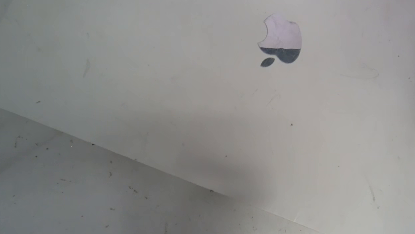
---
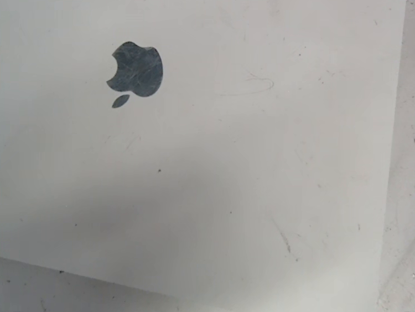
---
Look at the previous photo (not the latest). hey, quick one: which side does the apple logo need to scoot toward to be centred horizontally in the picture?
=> Left
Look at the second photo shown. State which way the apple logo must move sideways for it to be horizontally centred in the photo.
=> Right
